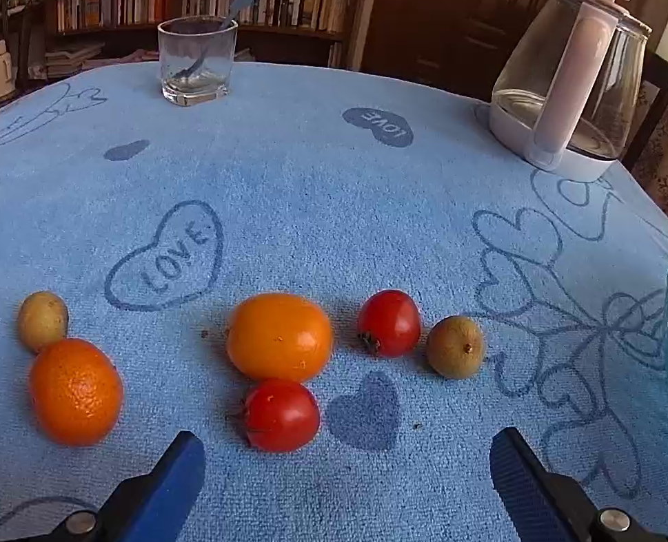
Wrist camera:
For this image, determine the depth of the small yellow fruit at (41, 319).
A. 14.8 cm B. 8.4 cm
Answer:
A. 14.8 cm
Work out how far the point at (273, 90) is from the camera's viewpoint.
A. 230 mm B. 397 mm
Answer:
B. 397 mm
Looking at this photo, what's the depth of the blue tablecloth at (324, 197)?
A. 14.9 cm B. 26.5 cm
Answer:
B. 26.5 cm
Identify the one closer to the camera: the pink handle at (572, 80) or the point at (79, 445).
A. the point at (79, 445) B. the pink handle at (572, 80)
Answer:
A. the point at (79, 445)
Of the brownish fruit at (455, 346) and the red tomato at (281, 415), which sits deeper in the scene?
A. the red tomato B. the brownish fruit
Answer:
B. the brownish fruit
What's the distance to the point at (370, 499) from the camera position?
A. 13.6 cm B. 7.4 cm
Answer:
A. 13.6 cm
